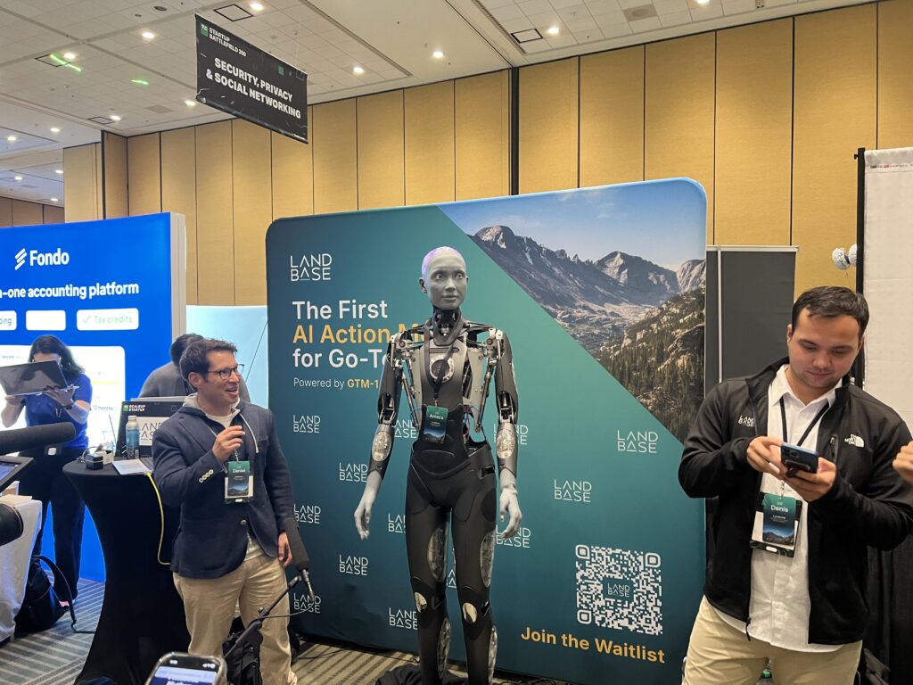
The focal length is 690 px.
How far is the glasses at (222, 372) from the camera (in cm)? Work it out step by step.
Opposite edges: (207, 373), (238, 367)
Real size ~ 12.5 cm
Size in pixels = sqrt((238 - 207)**2 + (373 - 367)**2) = 32 px
Distance from the camera = focal length * real size / size in pixels = 690 * 12.5 / 32 = 269.5 cm
